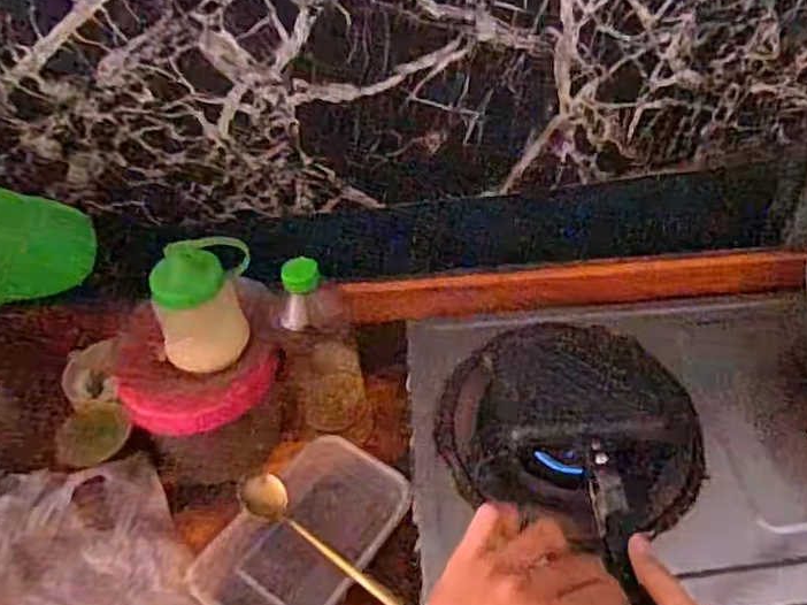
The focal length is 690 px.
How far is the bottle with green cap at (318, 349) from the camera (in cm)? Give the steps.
Endpoints: (299, 256), (340, 435)
Actual size ≈ 18.7 cm
Size in pixels = sqrt((340 - 299)^2 + (435 - 256)^2) = 184 px
Distance = focal length * actual size / size in pixels = 690 * 18.7 / 184 = 70.1 cm
